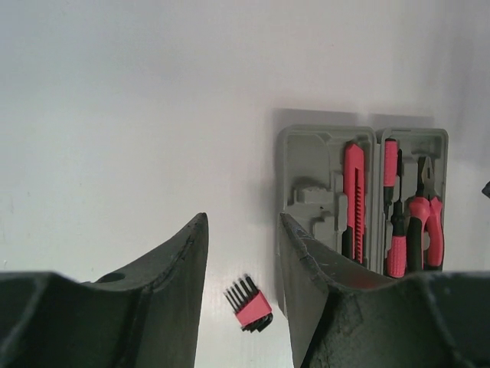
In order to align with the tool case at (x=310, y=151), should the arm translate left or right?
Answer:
Right.
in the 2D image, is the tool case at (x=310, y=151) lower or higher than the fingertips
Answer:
Higher.
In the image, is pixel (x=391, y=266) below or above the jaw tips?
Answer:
Below.
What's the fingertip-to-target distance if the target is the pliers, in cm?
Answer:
About 31.5 cm.
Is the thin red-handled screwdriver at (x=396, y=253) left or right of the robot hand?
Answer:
Right.
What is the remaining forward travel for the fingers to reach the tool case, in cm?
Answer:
About 14.7 cm.
